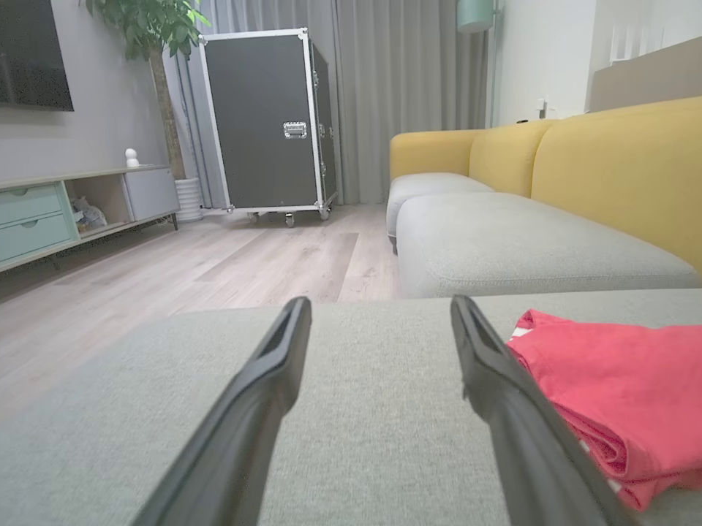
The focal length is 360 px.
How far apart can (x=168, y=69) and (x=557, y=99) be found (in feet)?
11.117

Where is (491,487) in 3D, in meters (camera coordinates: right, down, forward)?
(0.084, 0.134, 0.199)

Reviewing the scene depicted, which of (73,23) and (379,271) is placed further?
(73,23)

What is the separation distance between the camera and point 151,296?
5.194ft

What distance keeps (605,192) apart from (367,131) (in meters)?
2.837

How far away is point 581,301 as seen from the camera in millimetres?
431

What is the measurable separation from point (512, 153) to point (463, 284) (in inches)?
56.24

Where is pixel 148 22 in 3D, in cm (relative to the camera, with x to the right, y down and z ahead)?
(-146.5, -175.2, 270.0)

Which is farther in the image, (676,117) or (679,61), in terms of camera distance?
(679,61)

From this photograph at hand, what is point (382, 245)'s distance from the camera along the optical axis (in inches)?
84.62

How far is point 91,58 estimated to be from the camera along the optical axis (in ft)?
8.359

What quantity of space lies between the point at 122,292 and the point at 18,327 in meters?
0.380

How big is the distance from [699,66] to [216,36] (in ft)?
8.377

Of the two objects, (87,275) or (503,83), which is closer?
(87,275)

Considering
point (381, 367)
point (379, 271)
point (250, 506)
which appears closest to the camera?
point (250, 506)

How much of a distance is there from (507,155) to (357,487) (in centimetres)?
197.0

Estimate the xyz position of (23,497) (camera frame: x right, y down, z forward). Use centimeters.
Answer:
(-21.6, 15.5, 23.1)

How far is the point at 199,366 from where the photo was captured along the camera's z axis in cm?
36.1

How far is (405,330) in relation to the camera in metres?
0.385

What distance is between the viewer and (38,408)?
33.2 cm

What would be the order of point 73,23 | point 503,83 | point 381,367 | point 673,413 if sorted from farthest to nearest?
point 503,83 > point 73,23 > point 381,367 > point 673,413

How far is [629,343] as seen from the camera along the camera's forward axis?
0.844 feet

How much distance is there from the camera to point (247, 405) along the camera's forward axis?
0.070 metres
